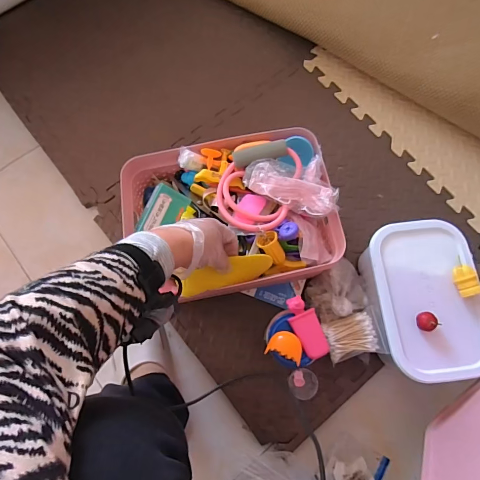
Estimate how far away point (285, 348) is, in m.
0.531
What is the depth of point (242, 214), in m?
0.594
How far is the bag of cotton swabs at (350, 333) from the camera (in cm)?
58.0
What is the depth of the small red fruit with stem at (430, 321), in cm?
55.2
